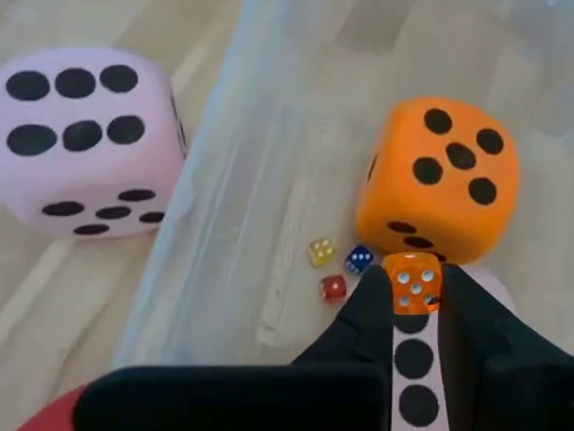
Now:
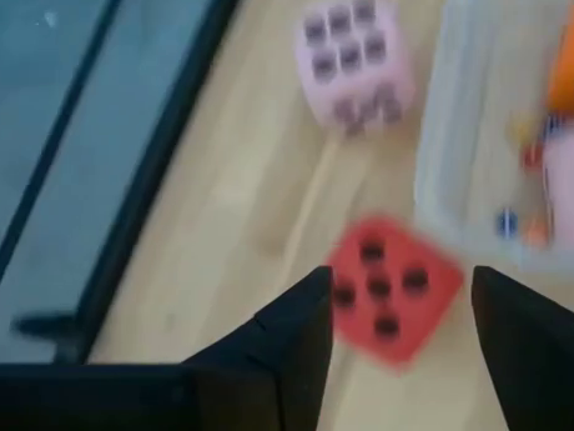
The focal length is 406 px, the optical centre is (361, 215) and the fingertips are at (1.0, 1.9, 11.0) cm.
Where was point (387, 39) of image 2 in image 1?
[148, 121]
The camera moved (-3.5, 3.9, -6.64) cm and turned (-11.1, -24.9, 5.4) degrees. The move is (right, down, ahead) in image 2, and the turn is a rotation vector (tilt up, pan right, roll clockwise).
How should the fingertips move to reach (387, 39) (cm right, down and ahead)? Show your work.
Same point in image 1: (148, 121)
Lens distortion: small
Corrected for the turn = (148, 121) rotated by (11.1, 24.9, -5.4) degrees = (325, 61)
Disparity in x = 325 - 387 = -62 px
Pixels from centre = 325 - 361 = -36 px
Depth = (focal length * move right - pixels from centre * move ahead) / disparity = (406 * (-3.5) - (-36) * (-6.64)) / (-62) = (-1421 - 239.04) / (-62) = -1660.04 / (-62) = 26.8 cm
Right of the camera = (x - centre x) * depth / focal length = (387 - 361) * 26.8 / 406 = 1.7 cm
Down from the camera = (y - centre y) * depth / focal length = (39 - 215) * 26.8 / 406 = -11.6 cm
Offset = (right, down, depth) - fingertips = (1.7, -11.6, 26.8) - (1.0, 1.9, 11.0) = (0.7, -13.5, 15.8) cm
Between the fingers? no
